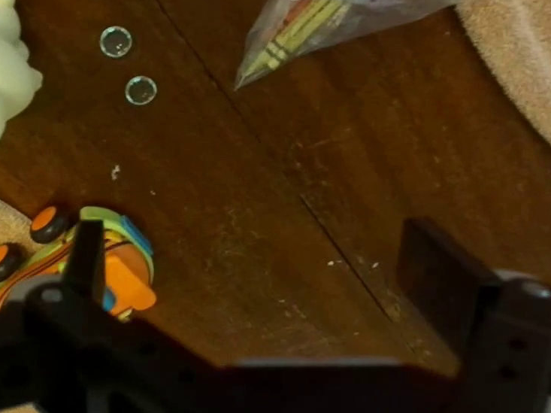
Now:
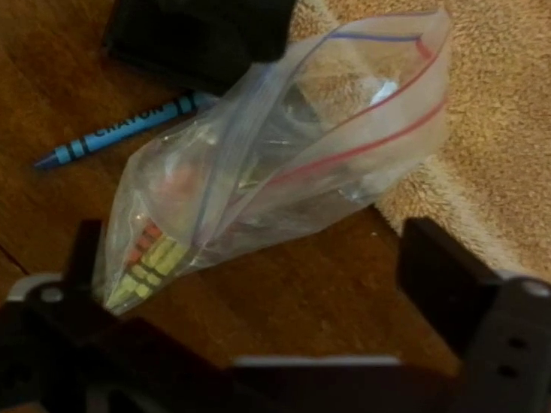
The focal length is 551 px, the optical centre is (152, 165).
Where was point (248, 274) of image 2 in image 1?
[348, 57]
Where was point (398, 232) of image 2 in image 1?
[467, 30]
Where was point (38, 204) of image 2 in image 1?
out of view
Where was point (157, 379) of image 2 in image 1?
on the gripper
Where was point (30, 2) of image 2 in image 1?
out of view
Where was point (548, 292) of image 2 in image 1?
on the gripper
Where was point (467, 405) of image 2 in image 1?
on the gripper
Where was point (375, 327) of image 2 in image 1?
[432, 106]
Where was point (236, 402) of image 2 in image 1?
on the gripper
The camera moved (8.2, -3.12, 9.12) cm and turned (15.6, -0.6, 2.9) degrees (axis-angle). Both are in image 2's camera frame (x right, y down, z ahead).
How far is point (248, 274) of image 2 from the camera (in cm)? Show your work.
Same point in image 1: (348, 57)
Lens distortion: small
With the camera's turn undone = (348, 57) rotated by (-15.6, 0.6, -2.9) degrees = (349, 199)
Shift in x = 349 - 248 = 101 px
Pixels from centre = 349 - 152 = 197 px
Depth = (focal length * move right - pixels from centre * move ahead) / shift = (551 * 8.2 - 197 * 9.12) / 101 = (4518.2 - 1796.64) / 101 = 2721.56 / 101 = 26.9 cm
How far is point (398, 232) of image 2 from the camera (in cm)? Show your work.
Same point in image 1: (467, 30)
Lens distortion: small
With the camera's turn undone = (467, 30) rotated by (-15.6, 0.6, -2.9) degrees = (461, 167)
Shift in y = 167 - 232 = -65 px
Pixels from centre = 167 - 165 = 2 px
Depth = (focal length * move down - pixels from centre * move ahead) / shift = (551 * (-3.12) - 2 * 9.12) / (-65) = (-1719.12 - 18.24) / (-65) = -1737.36 / (-65) = 26.7 cm
